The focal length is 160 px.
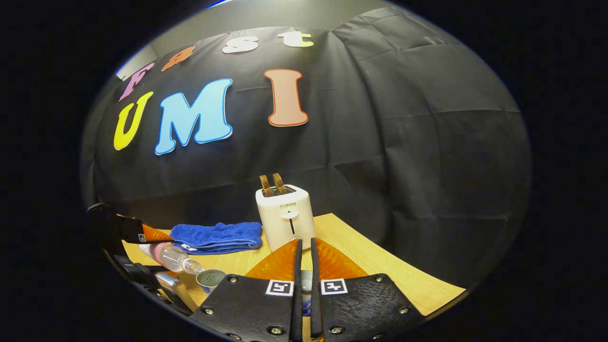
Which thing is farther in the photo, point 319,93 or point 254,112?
point 319,93

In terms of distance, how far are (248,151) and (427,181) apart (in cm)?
60.2

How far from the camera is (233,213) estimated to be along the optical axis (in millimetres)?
493

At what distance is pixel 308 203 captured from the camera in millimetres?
341

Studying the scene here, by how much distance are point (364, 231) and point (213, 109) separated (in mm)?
792

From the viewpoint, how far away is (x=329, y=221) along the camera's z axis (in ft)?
1.64

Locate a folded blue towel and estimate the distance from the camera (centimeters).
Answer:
(216, 235), 37.4 centimeters

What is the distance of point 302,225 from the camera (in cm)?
32.7

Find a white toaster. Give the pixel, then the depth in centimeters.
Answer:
(284, 218), 31.4 centimeters

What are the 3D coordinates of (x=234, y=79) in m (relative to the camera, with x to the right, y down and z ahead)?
(-0.288, -0.448, 0.467)

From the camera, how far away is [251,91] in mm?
493

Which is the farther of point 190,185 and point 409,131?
point 190,185

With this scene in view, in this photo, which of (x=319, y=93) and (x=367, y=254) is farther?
(x=319, y=93)

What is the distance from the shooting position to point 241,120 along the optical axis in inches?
19.15

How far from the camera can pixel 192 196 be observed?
0.44 m

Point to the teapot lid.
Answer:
(306, 280)

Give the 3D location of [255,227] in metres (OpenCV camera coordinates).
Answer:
(-0.158, 0.197, 0.453)

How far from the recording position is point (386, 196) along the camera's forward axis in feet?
1.62

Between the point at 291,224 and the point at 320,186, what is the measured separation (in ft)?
0.99

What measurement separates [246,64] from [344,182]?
744 mm

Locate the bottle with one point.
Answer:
[175, 259]
